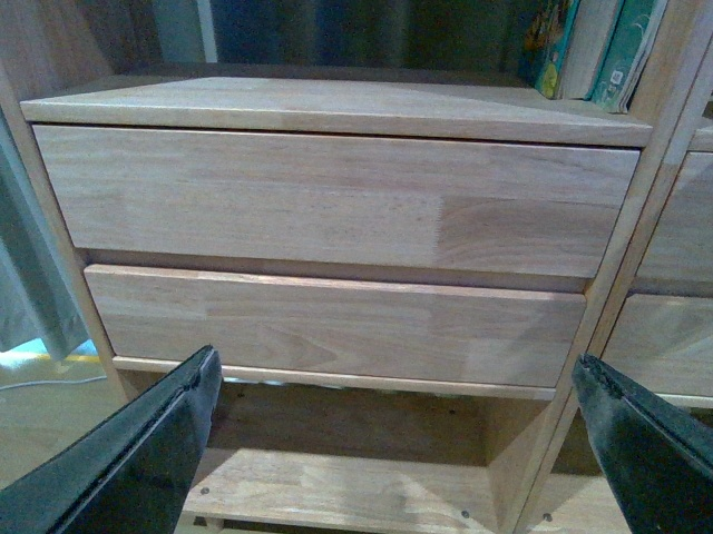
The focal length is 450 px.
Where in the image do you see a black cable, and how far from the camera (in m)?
Black cable not found

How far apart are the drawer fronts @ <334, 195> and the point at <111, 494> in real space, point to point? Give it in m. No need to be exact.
0.37

